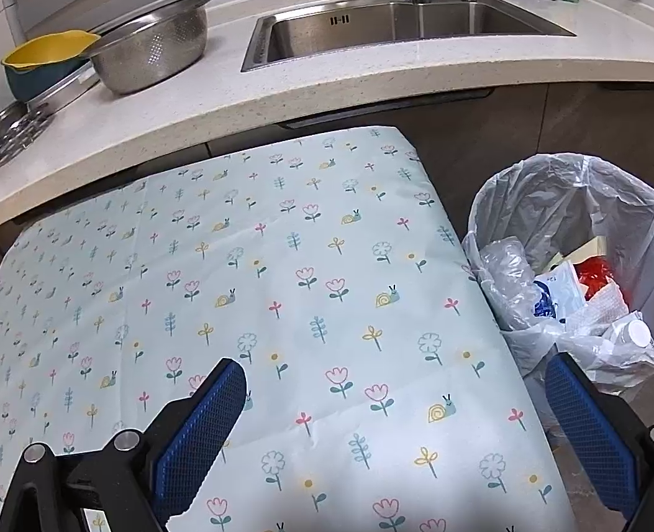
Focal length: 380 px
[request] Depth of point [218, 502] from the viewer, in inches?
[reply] Roughly 8.3 inches
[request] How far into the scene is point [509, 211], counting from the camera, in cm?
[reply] Roughly 38.2 centimeters
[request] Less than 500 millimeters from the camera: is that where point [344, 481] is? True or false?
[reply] True
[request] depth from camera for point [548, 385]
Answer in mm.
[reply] Roughly 101 millimeters
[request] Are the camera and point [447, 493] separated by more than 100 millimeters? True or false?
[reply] True
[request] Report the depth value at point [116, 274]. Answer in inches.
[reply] Roughly 14.7 inches
